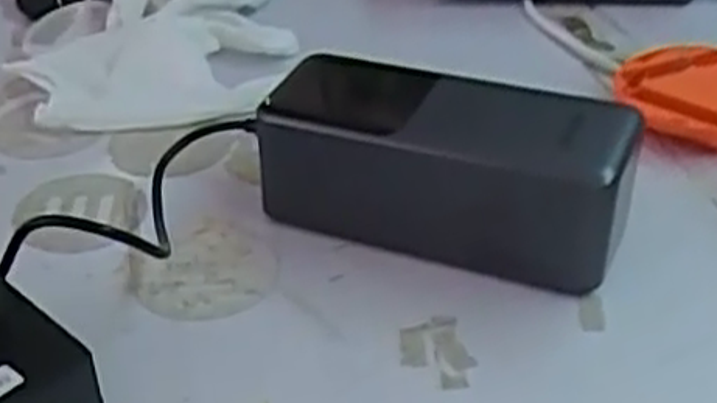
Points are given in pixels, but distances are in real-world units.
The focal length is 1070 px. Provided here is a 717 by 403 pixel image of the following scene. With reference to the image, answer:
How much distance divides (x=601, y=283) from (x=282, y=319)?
0.112 m

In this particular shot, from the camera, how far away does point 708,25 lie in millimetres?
569

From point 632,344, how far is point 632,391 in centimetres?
2.5

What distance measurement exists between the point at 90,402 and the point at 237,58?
25.1 cm

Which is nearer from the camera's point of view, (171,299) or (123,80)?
(171,299)

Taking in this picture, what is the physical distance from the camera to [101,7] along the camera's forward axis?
554mm

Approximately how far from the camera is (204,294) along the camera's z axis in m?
0.382

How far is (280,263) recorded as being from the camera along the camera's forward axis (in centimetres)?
39.8

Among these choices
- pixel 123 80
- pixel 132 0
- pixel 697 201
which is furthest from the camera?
pixel 132 0

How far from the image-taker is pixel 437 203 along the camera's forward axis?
0.386 metres

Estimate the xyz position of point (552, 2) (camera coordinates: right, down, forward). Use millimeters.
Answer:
(102, -106, 592)

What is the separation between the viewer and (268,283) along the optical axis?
1.272 feet

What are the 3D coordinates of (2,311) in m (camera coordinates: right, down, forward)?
(-0.107, 0.033, 0.311)

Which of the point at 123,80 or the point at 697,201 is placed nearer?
the point at 697,201

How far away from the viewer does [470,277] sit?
389 mm

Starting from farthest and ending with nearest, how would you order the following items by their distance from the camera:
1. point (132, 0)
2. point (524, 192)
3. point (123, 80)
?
point (132, 0)
point (123, 80)
point (524, 192)

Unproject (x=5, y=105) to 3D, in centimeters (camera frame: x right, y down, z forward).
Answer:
(-16.8, -4.6, 49.5)

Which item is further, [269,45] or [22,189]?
[269,45]

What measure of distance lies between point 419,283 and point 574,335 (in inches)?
2.22

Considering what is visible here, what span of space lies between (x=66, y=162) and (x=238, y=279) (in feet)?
0.394

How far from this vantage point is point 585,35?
563 mm

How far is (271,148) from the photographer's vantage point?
0.402 m

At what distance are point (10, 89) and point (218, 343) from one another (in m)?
0.213
